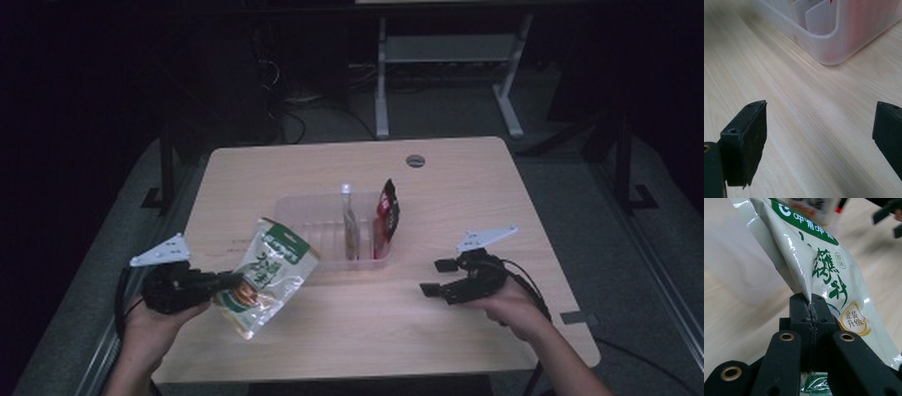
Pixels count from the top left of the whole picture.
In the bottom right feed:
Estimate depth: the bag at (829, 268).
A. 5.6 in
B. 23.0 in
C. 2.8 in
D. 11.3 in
A.

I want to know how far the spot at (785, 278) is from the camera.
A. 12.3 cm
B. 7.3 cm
A.

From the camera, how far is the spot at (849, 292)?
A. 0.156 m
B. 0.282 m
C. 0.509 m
A.

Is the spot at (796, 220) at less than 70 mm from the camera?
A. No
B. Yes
A.

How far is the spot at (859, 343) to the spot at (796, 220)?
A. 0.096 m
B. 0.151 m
A.

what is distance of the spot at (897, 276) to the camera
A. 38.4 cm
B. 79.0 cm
A.

